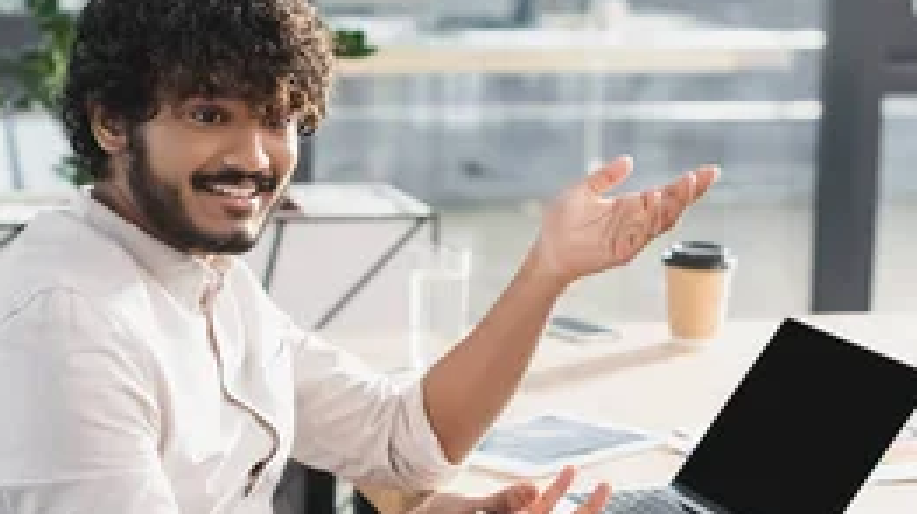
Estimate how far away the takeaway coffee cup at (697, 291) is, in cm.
322.3
